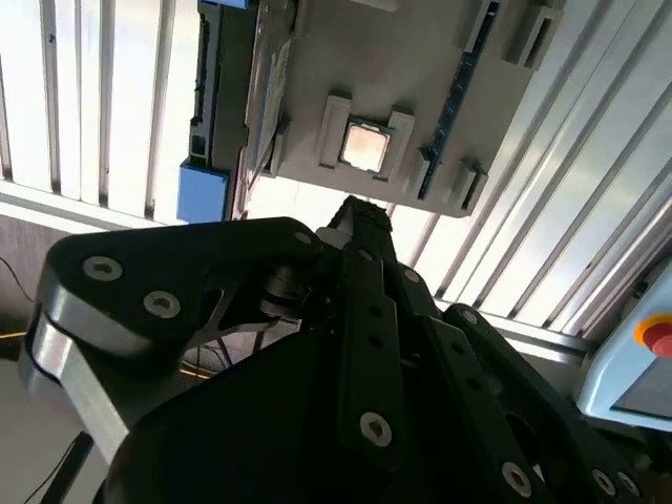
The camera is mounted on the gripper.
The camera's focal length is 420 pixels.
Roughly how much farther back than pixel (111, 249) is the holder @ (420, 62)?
209 mm.
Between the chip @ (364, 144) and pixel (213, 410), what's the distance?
271 mm.
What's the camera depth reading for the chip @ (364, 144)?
311 mm.
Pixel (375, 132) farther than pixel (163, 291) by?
230 mm.
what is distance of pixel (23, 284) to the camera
1480 mm.
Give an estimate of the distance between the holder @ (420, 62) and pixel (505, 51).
58 mm.
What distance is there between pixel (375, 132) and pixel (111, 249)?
253 mm.
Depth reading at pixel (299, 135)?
316 mm.
